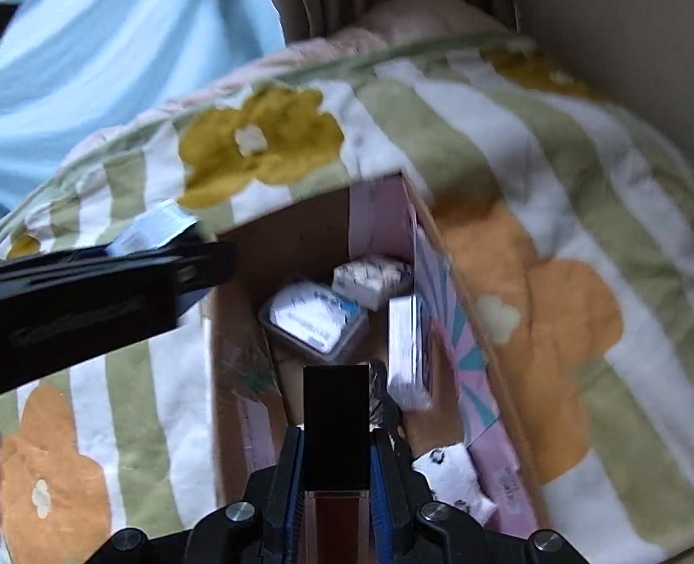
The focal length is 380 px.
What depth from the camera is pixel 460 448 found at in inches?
8.72

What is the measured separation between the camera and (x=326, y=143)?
1.448 feet

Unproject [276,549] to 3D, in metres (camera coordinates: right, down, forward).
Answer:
(-0.014, 0.055, 0.062)

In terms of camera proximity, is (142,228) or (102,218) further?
(102,218)

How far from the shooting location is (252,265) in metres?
0.335

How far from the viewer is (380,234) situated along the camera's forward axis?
0.342 meters

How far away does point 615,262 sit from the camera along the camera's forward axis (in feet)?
1.010

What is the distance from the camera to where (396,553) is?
6.2 cm

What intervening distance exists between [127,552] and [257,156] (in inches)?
18.80

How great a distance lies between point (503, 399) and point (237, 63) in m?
1.031

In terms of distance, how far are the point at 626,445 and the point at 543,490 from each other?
83 mm

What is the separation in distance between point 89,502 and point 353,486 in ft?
1.219

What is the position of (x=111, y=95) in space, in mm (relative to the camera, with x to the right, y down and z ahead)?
(-616, -540, 772)

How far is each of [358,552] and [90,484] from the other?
14.55 inches

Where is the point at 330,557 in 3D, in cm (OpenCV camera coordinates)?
(-0.5, 8.6, 9.4)

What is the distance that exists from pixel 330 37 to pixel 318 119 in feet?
1.212

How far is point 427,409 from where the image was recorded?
0.897ft

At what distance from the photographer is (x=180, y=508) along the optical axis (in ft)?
0.872

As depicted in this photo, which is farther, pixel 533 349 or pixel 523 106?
pixel 523 106

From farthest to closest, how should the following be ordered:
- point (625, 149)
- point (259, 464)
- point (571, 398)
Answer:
point (625, 149) → point (571, 398) → point (259, 464)

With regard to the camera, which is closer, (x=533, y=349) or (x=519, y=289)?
(x=533, y=349)

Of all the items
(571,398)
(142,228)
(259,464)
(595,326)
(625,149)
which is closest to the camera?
(142,228)

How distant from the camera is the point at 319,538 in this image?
96 mm
